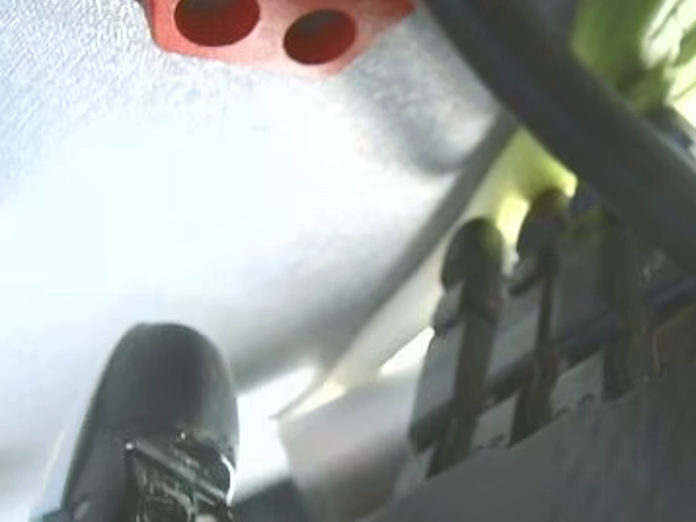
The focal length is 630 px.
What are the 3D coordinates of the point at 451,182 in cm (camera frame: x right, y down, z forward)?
(3.2, -2.5, 19.9)

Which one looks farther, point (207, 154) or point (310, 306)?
point (310, 306)

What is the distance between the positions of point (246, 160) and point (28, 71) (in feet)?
0.165

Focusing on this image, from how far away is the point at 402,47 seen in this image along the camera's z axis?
0.137 m

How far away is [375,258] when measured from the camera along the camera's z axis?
235 mm

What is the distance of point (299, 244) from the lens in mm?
206

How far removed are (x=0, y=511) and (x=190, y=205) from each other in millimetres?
325

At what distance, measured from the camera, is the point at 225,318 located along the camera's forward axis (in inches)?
9.50

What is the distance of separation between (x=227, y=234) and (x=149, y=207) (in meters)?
0.027

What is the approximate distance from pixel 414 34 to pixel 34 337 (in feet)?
0.479

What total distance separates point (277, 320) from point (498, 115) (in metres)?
0.128

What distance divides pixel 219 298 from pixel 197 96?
101 millimetres

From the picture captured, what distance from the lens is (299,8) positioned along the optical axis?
109mm

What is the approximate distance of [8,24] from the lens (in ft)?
0.351

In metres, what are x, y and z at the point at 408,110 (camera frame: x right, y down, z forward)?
(0.015, -0.037, 0.158)

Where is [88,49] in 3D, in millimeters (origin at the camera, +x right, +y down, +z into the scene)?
(-42, -34, 116)

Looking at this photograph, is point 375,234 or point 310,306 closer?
point 375,234

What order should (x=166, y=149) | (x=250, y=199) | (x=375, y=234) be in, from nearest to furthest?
(x=166, y=149)
(x=250, y=199)
(x=375, y=234)

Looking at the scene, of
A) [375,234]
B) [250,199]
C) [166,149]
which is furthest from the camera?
[375,234]

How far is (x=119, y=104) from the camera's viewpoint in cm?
12.9

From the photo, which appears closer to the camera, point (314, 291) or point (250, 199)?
point (250, 199)

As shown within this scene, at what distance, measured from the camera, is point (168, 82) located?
0.128 meters

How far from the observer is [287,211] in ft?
0.606
